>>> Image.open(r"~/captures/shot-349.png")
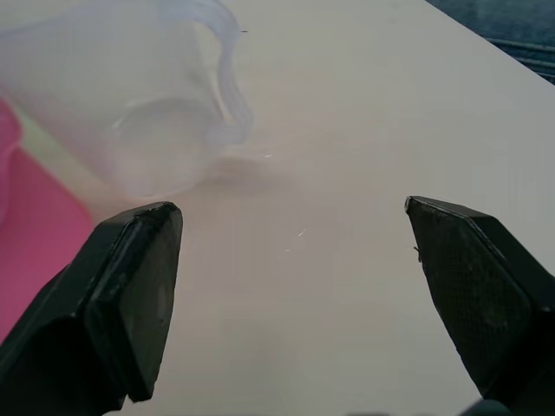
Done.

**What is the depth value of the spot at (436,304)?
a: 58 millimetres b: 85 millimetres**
b

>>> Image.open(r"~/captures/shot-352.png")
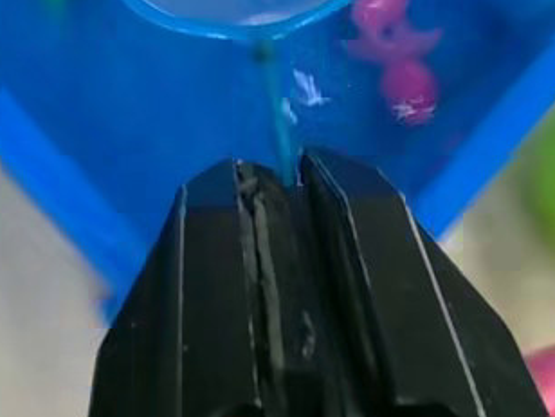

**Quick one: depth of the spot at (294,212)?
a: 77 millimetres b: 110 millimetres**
a

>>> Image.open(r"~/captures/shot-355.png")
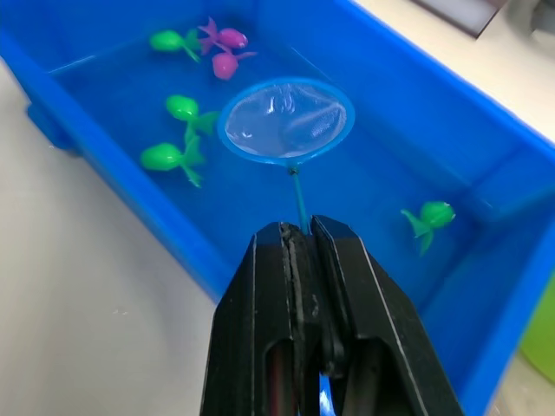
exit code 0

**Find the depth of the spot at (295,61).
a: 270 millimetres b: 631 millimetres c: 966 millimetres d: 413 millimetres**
a

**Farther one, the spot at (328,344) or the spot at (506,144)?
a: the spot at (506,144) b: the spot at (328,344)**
a

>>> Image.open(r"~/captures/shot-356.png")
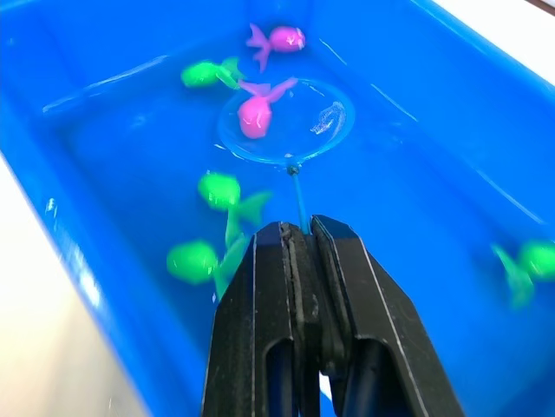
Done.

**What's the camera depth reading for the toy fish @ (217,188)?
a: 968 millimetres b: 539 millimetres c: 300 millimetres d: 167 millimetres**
d

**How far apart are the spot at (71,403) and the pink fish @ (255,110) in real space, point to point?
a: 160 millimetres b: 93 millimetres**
a

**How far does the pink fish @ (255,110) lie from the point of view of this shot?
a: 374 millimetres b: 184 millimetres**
b

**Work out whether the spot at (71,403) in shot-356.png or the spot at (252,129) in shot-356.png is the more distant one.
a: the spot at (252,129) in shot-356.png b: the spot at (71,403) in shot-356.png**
a

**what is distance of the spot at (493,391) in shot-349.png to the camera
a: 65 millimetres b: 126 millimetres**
a

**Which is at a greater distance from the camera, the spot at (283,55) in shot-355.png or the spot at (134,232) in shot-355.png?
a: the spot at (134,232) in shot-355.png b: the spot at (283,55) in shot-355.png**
b

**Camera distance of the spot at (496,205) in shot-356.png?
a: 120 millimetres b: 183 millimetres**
b

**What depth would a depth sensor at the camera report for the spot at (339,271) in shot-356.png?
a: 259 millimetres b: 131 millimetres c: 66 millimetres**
c

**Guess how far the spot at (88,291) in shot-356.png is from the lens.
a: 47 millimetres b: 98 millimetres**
b

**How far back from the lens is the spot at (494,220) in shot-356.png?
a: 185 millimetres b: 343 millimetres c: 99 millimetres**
a

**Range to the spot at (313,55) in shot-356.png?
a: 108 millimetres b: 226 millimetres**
b

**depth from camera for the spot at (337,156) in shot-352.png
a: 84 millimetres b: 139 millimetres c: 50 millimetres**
a

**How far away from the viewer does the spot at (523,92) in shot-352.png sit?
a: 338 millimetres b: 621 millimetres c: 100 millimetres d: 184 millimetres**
d

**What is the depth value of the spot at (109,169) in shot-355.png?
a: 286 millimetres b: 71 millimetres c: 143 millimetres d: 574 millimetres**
c

